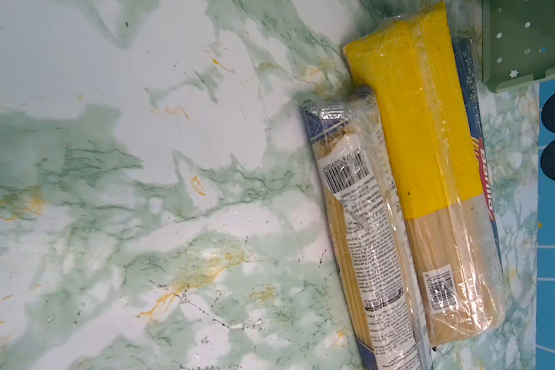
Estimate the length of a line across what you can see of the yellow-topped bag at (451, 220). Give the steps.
Actual size ≈ 25.4 cm
Edges: (391, 20), (485, 330)
Size in the image = √((485 − 391)² + (330 − 20)²) = 324 px
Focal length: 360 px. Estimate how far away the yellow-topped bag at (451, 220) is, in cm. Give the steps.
Distance from the camera = focal length × actual size / size in the image = 360 × 25.4 / 324 = 28.2 cm
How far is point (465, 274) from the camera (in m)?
0.306
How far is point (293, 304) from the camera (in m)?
0.261
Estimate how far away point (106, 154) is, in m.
0.180
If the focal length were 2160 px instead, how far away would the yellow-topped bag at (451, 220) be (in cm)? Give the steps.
Distance from the camera = focal length × actual size / size in the image = 2160 × 25.4 / 324 = 169.3 cm
